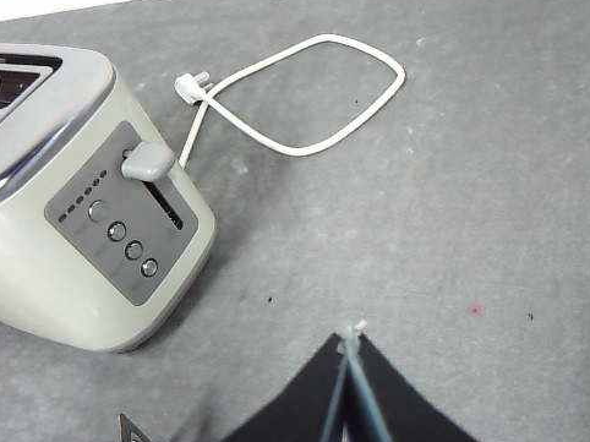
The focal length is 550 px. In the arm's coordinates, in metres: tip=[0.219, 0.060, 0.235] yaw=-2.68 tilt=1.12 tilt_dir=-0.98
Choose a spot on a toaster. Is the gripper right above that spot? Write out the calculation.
Toaster: pixel (67, 251)
Spot straight below the gripper: below the image
Error right in the image ≈ -0.208 m
Error up in the image ≈ 0.149 m
Image right, in the arm's axes = (cos(yaw), sin(yaw)) = (cos(-2.68), sin(-2.68)) = (-0.895, -0.445)
Image up, in the arm's axes = (-sin(yaw), cos(yaw)) = (0.445, -0.895)
Move = error right × image right + error up × image up = -0.208 × (-0.895, -0.445) + 0.149 × (0.445, -0.895) = (0.252, -0.041) m
Target = tip + move = (0.219, 0.060) + (0.252, -0.041) = (0.471, 0.019) m
Length of the move = √(0.252² + (-0.041)²) = 0.255 m
Lined up (within 0.02 m)? 0.255 ≥ 0.02, so no
